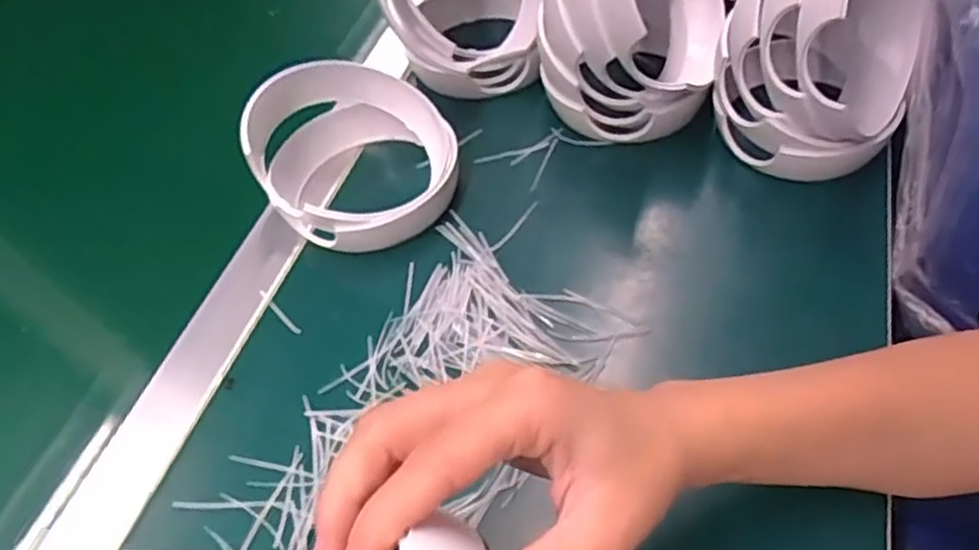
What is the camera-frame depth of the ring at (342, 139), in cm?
43.0
